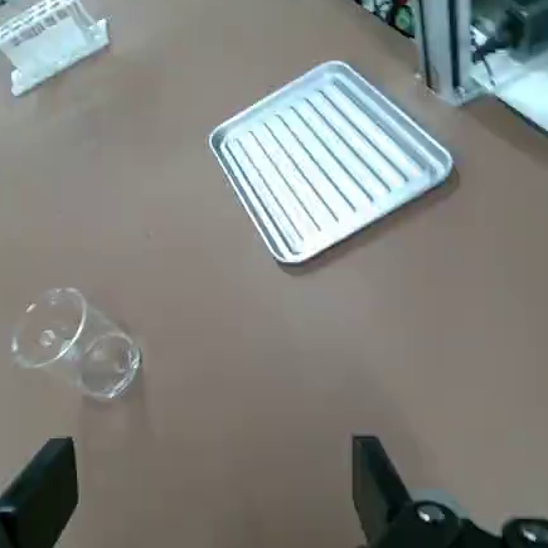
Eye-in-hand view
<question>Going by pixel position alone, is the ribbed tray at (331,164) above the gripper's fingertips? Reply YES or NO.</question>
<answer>YES</answer>
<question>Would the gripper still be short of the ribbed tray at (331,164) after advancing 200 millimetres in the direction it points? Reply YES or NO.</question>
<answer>YES</answer>
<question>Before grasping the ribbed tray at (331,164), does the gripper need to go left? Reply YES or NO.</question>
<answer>NO</answer>
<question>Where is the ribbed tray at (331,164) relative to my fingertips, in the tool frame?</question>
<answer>103 millimetres right; 125 millimetres up; 400 millimetres forward</answer>
